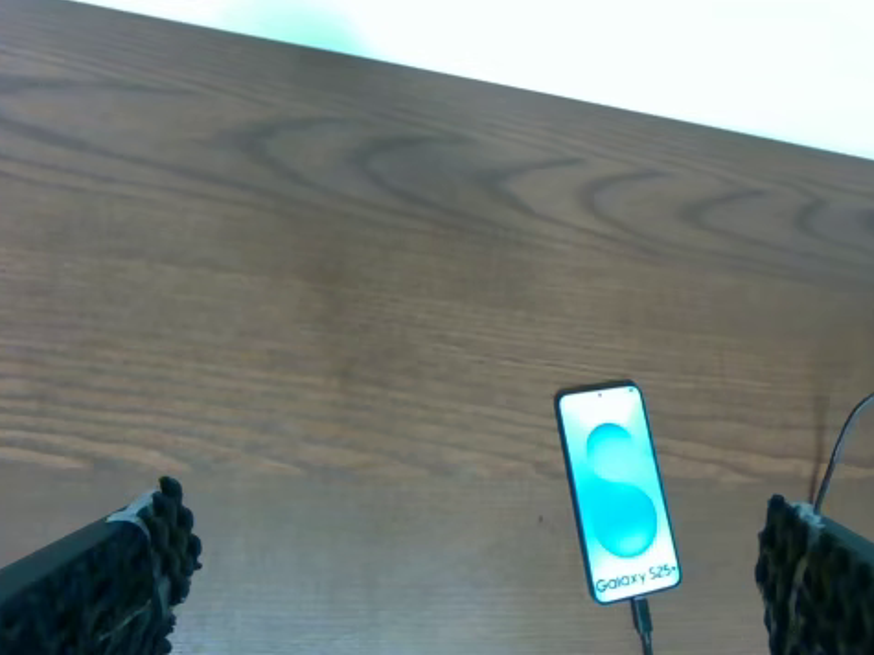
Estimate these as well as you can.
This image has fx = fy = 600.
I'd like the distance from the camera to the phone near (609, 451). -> Looks like 471 mm.
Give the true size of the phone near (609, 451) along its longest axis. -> Around 160 mm long.
